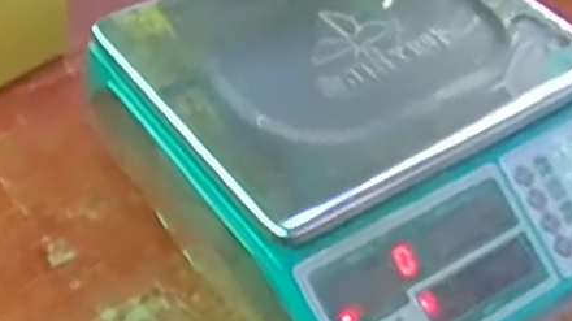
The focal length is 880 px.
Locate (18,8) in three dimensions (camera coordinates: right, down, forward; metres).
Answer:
(-0.197, -0.112, 0.643)

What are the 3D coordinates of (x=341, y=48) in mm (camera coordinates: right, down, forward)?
(38, -77, 614)

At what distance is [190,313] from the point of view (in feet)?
1.88

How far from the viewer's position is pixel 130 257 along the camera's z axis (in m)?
0.60

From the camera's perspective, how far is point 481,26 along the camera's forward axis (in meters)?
0.62

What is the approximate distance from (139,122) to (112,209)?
0.08 metres

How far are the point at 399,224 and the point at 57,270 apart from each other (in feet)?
0.75

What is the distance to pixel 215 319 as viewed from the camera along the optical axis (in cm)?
57.0

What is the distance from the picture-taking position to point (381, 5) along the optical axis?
0.63 meters

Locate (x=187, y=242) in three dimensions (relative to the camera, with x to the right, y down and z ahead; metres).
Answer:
(-0.065, 0.054, 0.580)

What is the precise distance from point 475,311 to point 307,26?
0.23m

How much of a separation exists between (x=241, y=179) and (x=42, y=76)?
27.7 centimetres

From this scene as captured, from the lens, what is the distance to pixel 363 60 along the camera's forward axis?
0.60m

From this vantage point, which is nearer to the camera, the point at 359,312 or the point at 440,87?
the point at 359,312

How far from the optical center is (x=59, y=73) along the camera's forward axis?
72.2cm

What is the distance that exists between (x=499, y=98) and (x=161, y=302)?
0.26 metres

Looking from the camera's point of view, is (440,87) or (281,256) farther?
(440,87)

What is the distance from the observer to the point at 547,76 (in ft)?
2.00

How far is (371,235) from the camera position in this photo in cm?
52.7

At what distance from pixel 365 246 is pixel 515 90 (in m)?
0.17
